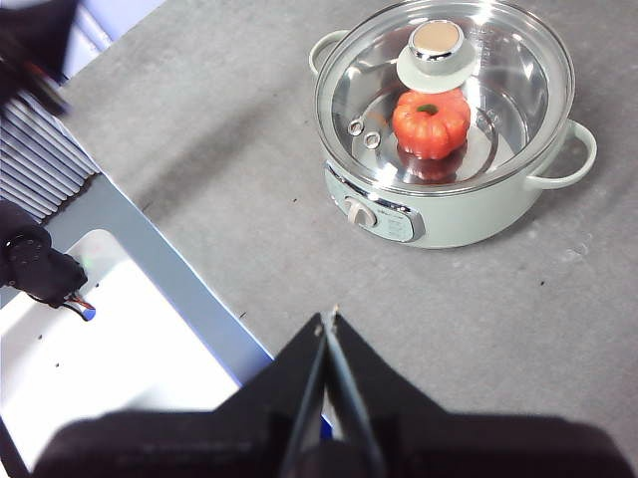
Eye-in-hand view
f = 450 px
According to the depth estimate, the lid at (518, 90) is 18.3 inches from the camera.
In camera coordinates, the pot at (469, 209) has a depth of 15.9 inches.
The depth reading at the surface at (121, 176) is 25.5 inches.
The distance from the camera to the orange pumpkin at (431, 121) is 17.7 inches.
